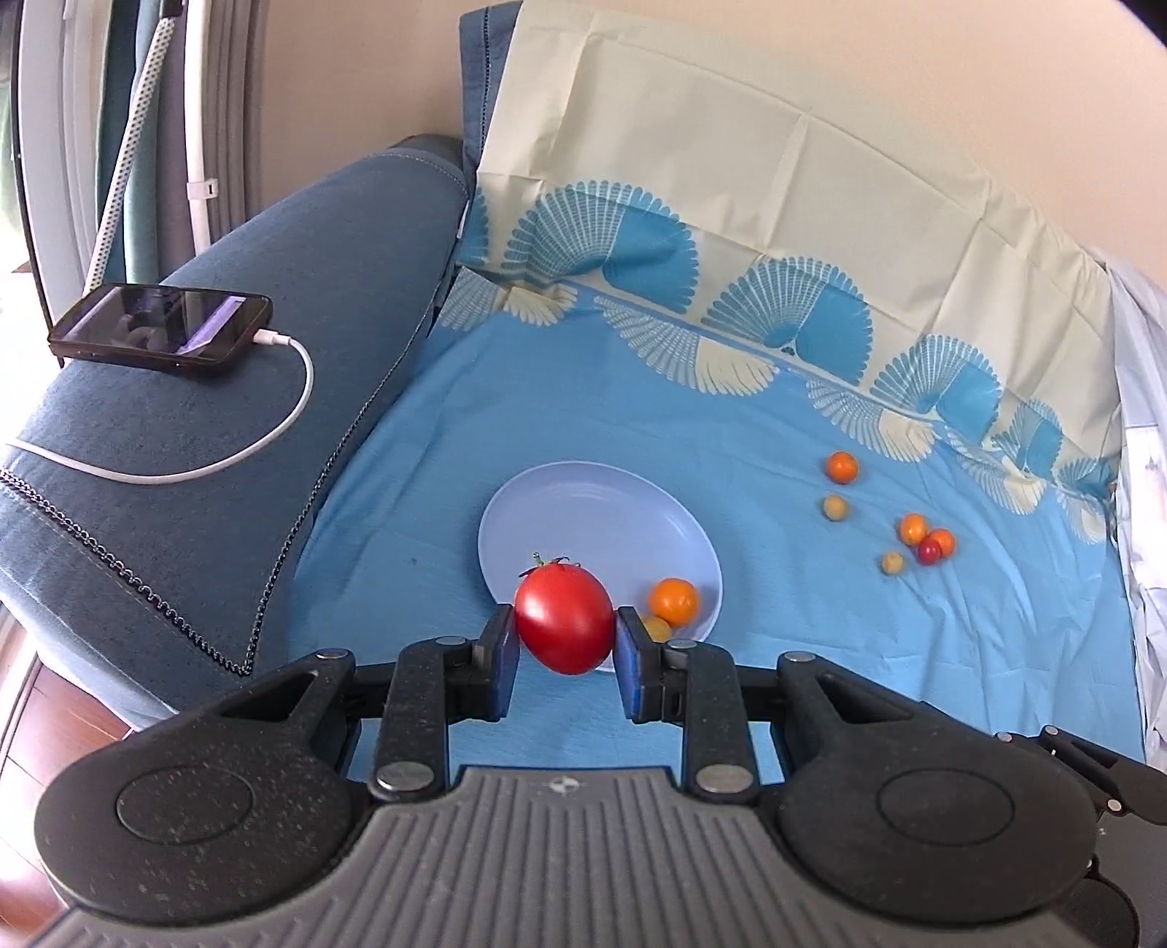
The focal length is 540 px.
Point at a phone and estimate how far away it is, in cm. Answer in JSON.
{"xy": [128, 324], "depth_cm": 24.1}
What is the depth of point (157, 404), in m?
0.228
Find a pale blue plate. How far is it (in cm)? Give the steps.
Pixel: (605, 518)
Edge pixels: (481, 519), (719, 566)
Span in pixels = sqrt((719 - 481)**2 + (566 - 519)**2) = 243 px
Physical span ~ 19.4 cm
Depth = focal length * physical span / span in pixels = 540 * 19.4 / 243 = 43.1 cm
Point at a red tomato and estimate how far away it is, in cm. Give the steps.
Pixel: (565, 620)
Edge pixels: (528, 648), (602, 585)
Span in pixels = sqrt((602 - 528)**2 + (648 - 585)**2) = 97 px
Physical span ~ 2.5 cm
Depth = focal length * physical span / span in pixels = 540 * 2.5 / 97 = 13.9 cm
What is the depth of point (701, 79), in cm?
51.6
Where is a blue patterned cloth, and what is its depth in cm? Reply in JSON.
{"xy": [1014, 633], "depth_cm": 48.0}
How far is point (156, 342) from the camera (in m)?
0.239
